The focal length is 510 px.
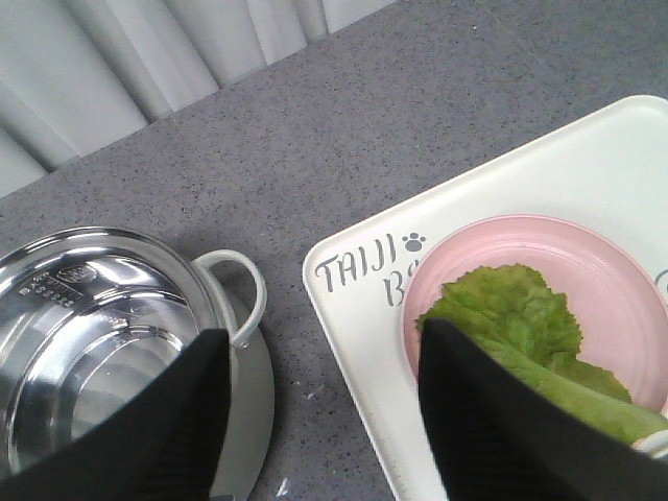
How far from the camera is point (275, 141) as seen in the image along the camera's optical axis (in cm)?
57.1

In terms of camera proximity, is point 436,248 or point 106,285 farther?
point 436,248

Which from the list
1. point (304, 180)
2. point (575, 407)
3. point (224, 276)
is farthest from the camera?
point (304, 180)

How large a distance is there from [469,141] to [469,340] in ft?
1.451

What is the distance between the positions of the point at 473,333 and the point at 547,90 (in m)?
0.273

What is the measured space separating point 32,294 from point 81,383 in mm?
90

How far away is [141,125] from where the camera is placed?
0.625m

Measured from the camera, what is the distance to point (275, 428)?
43.1cm

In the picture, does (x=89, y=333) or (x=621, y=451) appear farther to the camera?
(x=89, y=333)

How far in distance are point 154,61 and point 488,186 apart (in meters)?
0.369

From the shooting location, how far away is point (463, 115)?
53.3 centimetres

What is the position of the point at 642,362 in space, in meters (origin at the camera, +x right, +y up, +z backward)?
(0.247, -0.104, -0.396)

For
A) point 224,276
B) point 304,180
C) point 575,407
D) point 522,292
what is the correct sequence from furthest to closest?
1. point 304,180
2. point 224,276
3. point 522,292
4. point 575,407

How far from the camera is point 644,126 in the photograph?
478 millimetres

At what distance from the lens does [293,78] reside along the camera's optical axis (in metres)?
0.609

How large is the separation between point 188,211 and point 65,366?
189 mm

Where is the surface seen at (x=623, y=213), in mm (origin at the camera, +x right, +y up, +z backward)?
(263, 12, -449)

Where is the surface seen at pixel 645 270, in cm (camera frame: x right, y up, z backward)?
(26.8, -3.6, -42.6)

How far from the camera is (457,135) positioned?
523mm

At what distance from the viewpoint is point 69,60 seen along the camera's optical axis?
0.522 m

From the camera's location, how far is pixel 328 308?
0.463 metres

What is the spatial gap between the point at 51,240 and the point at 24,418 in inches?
5.87

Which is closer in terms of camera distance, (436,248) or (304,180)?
(436,248)
